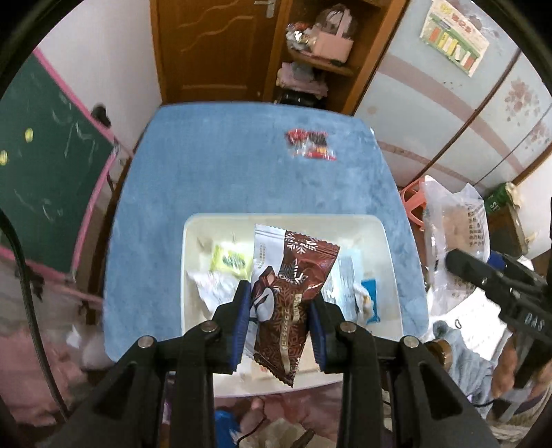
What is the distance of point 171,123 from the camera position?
456 millimetres

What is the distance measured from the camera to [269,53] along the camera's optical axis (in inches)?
41.55

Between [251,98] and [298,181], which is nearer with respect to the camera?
[298,181]

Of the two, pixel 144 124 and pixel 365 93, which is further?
pixel 144 124

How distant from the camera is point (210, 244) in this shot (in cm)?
34.9

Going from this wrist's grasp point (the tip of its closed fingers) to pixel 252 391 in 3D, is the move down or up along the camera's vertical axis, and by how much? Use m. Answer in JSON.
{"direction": "down", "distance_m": 0.162}

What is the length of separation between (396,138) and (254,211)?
1098 millimetres

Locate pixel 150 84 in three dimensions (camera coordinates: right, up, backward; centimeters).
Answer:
(-89.2, 107.5, -105.1)

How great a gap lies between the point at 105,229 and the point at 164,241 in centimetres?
93.4

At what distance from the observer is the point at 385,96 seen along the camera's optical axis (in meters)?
0.760

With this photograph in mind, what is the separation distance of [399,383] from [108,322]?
1.350ft

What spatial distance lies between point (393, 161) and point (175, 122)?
4.222 ft

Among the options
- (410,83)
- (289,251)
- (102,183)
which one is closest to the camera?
(289,251)

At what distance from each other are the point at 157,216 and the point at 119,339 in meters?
0.239

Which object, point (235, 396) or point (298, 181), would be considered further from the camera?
point (298, 181)

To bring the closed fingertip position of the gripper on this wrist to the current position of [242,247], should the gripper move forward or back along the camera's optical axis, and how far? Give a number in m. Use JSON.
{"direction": "forward", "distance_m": 0.230}

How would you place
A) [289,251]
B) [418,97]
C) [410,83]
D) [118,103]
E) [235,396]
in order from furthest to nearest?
[118,103]
[418,97]
[410,83]
[235,396]
[289,251]

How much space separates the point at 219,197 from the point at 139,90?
4.274 ft

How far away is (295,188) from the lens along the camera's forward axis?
0.427m

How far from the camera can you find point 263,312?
0.349 ft

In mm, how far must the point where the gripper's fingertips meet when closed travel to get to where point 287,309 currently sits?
31

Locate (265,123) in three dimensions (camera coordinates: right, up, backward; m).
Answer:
(-0.024, 0.284, -0.496)

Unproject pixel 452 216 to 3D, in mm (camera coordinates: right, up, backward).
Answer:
(125, 12, -110)

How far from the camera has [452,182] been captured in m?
1.277

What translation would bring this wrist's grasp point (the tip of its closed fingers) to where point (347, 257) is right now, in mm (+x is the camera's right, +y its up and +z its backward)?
(127, -7, -224)

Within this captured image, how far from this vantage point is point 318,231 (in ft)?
1.156

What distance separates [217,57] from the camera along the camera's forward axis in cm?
105.6
